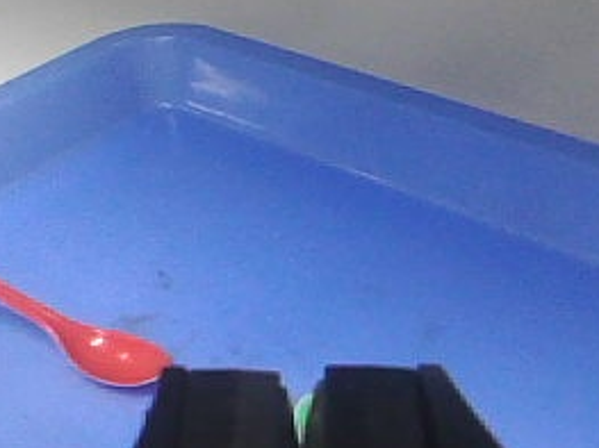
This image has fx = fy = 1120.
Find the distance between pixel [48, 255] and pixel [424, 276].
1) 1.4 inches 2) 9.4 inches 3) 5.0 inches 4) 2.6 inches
3)
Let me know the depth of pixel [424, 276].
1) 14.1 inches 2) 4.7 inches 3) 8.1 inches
1)
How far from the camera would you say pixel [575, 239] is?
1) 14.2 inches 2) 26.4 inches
1)
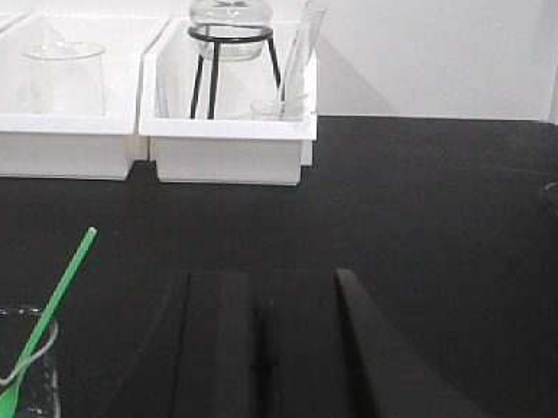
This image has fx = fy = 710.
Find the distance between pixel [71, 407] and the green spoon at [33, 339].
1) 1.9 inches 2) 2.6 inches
2)
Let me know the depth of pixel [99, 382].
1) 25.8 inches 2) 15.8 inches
2)
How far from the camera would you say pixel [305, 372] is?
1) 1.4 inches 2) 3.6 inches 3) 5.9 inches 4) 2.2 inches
2)
